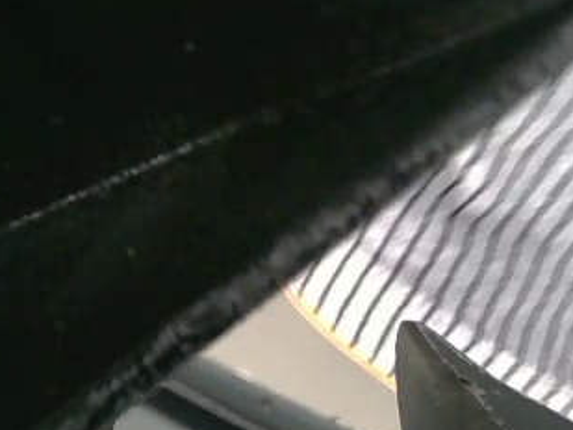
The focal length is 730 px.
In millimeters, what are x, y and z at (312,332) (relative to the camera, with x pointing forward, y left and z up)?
(247, -9, -40)

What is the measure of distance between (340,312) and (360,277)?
0.038ft

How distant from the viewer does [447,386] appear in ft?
0.35

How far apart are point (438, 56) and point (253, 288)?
0.02m

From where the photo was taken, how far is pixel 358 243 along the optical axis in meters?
0.18

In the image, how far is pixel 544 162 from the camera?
174mm

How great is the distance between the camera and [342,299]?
0.19 metres

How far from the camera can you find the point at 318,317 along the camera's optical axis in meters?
0.19

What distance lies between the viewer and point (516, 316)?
180 mm

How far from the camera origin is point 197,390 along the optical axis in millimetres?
288

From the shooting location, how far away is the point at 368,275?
18.5cm

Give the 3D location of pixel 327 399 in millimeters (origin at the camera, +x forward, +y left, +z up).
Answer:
(253, -14, -65)

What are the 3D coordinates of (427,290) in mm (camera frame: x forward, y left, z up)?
(181, -35, -19)

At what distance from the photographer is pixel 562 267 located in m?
0.18

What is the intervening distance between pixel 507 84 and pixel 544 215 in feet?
0.49
